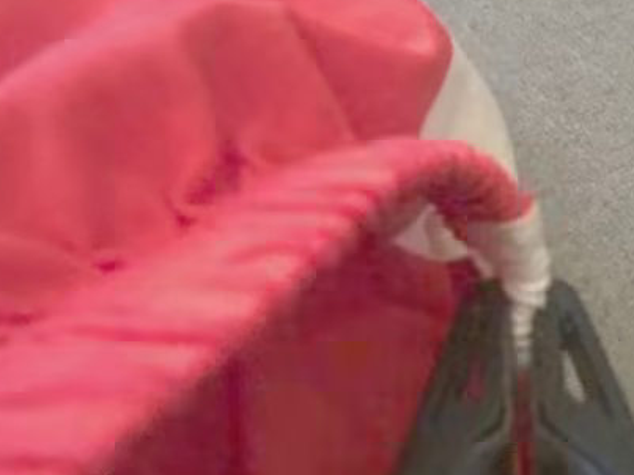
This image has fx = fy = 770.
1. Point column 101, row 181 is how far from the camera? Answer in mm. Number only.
98
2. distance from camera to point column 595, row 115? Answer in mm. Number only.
200
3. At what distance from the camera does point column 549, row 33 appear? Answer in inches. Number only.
8.5
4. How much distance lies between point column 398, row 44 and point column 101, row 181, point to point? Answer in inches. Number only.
1.8
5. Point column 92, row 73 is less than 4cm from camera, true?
no
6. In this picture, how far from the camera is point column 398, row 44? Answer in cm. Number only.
11.4
